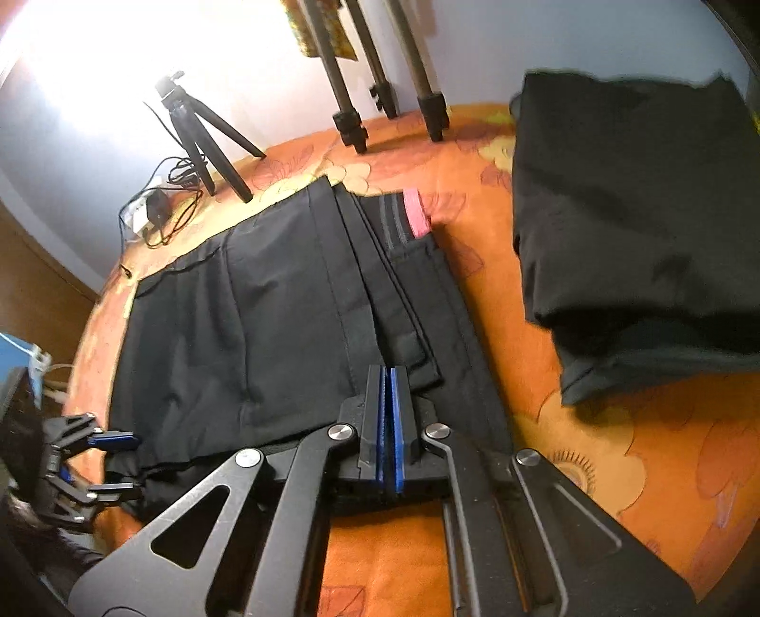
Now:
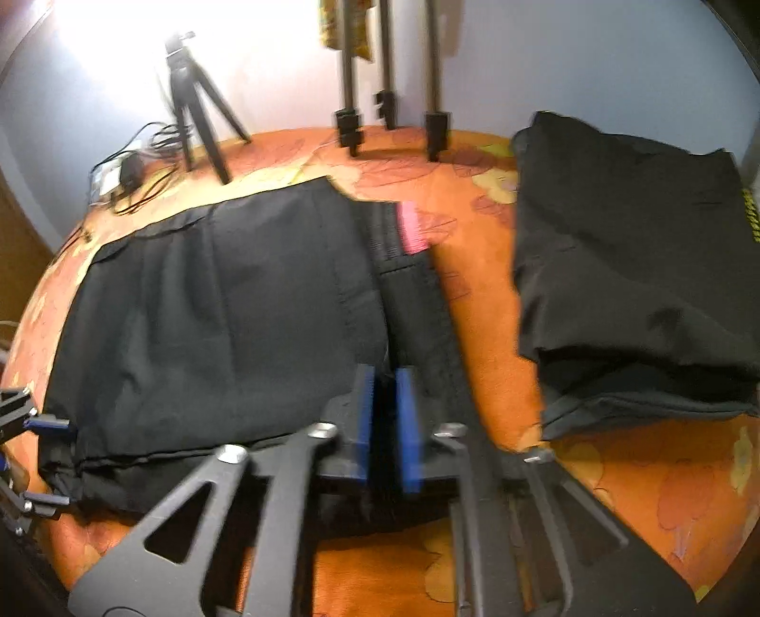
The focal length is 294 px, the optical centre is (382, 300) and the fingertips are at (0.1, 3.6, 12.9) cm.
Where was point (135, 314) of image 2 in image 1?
[176, 340]
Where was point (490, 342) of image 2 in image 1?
[507, 311]
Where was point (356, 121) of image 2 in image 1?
[356, 118]
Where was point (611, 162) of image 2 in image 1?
[607, 110]
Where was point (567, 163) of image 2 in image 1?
[561, 120]
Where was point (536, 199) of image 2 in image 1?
[531, 163]
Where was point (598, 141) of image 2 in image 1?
[593, 91]
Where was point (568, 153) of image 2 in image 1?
[561, 110]
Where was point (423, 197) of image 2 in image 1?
[432, 179]
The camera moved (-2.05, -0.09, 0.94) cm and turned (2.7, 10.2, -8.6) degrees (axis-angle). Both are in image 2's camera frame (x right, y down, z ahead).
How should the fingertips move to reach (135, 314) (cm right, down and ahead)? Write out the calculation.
Match in image 1: (176, 340)
Lens distortion: too large to triangulate
Depth ~ 15.5 cm
Right of the camera ~ -17.8 cm
Down from the camera ~ 1.1 cm
Offset = (right, down, depth) - fingertips = (-17.8, 1.1, 15.5) - (0.1, 3.6, 12.9) = (-17.9, -2.5, 2.6) cm
If I closed now, would that point be between the fingertips? no
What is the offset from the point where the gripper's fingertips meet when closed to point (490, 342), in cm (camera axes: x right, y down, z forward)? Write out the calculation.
Match in image 1: (507, 311)
Lens distortion: small
Without the rotation = (507, 311) rotated by (-2.7, -10.2, 8.6) degrees = (446, 338)
Shift in x = 446 - 490 = -44 px
Pixels from centre = 446 - 382 = 64 px
Depth = (focal length * move right - pixels from centre * move ahead) / shift = (294 * (-2.05) - 64 * 0.94) / (-44) = (-602.7 - 60.16) / (-44) = -662.86 / (-44) = 15.1 cm
Right of the camera ~ 5.9 cm
Down from the camera ~ 2.3 cm
Offset = (right, down, depth) - fingertips = (5.9, 2.3, 15.1) - (0.1, 3.6, 12.9) = (5.8, -1.3, 2.2) cm
If I closed now, would that point be between the fingertips? no
